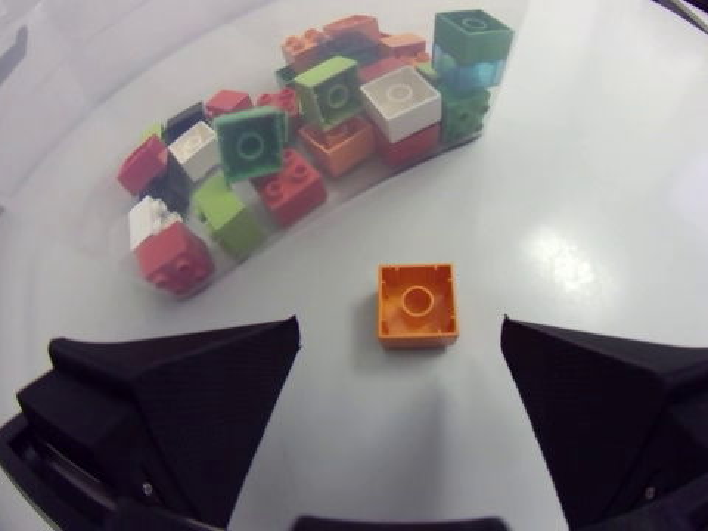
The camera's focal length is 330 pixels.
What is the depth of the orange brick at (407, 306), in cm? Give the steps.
Actual size ~ 3.2 cm
Edge pixels: (378, 306), (455, 306)
Size in pixels = 455 - 378 = 77 px
Distance = focal length * actual size / size in pixels = 330 * 3.2 / 77 = 13.7 cm
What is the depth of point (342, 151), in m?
0.149
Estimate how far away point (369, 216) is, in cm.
18.0
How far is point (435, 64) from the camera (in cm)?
13.4
